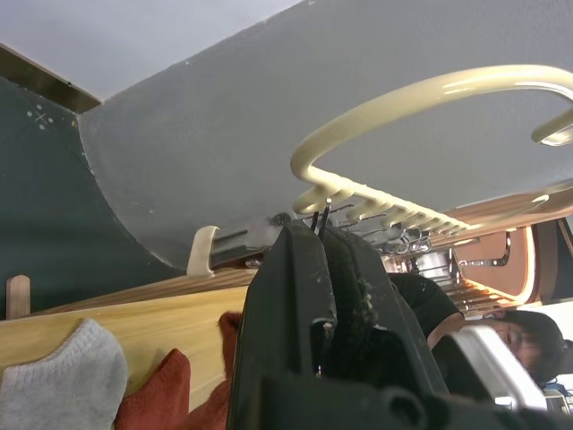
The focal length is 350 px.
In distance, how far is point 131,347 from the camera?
309 millimetres

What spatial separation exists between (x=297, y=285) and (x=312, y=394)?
0.020 metres

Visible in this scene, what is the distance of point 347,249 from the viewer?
79 mm

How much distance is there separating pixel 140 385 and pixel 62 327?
84mm

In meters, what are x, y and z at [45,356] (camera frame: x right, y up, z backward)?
(-0.171, -0.102, -0.250)

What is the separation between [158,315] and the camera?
346 mm

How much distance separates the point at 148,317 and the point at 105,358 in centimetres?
5.7

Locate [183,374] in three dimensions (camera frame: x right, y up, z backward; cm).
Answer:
(-9.6, -15.1, -33.3)

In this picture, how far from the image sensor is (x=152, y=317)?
339mm

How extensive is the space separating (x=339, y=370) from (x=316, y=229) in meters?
0.041

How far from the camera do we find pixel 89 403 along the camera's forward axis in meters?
0.261

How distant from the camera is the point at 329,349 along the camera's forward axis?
65 mm

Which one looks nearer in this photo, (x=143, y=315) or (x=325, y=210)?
(x=325, y=210)

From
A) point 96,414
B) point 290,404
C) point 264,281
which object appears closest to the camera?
point 290,404

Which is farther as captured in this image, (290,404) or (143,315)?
(143,315)

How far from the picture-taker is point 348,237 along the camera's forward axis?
8.3 centimetres

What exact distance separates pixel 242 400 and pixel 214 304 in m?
0.366

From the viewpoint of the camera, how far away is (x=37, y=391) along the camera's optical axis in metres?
0.237

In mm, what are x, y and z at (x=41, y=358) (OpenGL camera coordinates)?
(-172, -102, -248)

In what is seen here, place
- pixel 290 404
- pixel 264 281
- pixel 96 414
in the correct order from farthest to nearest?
1. pixel 96 414
2. pixel 264 281
3. pixel 290 404

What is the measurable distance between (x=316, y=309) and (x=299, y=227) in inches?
0.95

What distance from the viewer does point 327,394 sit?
5.1 cm

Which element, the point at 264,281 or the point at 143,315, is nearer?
the point at 264,281
